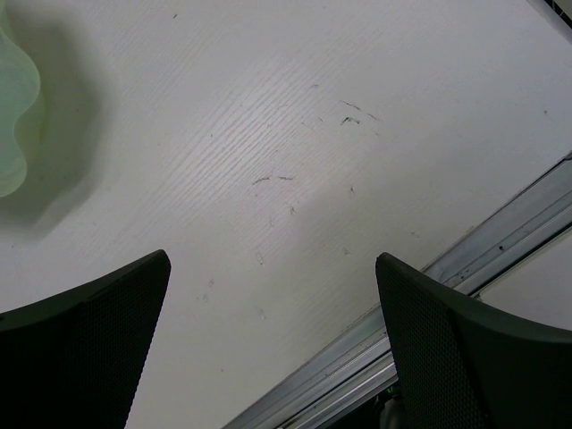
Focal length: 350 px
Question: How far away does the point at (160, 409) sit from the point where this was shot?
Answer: approx. 33.2 cm

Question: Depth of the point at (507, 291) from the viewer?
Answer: approx. 25.8 cm

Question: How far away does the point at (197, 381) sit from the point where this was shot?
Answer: approx. 32.1 cm

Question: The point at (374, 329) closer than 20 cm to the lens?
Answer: no

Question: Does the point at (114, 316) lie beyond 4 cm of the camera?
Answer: yes

